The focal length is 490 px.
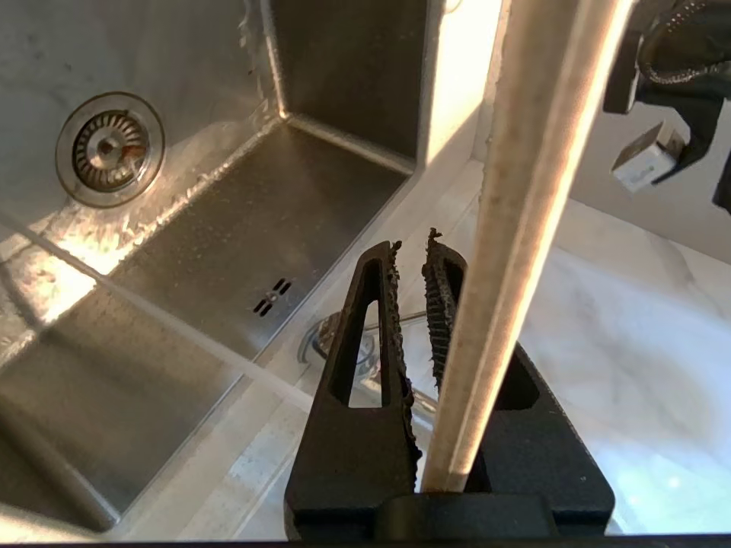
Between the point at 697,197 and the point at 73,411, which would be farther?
the point at 697,197

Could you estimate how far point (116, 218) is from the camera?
0.51 m

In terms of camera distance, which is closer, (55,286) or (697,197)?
(55,286)

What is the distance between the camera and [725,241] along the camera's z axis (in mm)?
656

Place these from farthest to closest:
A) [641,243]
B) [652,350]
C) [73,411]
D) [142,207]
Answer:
[641,243]
[652,350]
[142,207]
[73,411]

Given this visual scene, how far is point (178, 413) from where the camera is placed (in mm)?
457

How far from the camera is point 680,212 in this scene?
2.181 feet

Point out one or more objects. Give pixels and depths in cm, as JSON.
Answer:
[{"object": "sink", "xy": [199, 252], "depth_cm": 55.0}]

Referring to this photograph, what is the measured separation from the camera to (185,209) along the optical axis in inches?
22.80

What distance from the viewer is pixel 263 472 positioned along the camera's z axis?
50.4 centimetres

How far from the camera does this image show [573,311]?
2.080ft

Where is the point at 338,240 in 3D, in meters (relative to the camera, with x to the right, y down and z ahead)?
(-0.031, -0.039, 0.570)

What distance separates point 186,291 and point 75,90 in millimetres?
212

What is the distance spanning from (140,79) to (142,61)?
0.056 feet

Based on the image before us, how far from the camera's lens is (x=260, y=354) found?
0.49 m

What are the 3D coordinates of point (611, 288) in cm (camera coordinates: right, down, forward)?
(32.9, 2.0, 65.5)

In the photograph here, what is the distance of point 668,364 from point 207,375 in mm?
532

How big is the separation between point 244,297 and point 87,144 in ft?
0.68
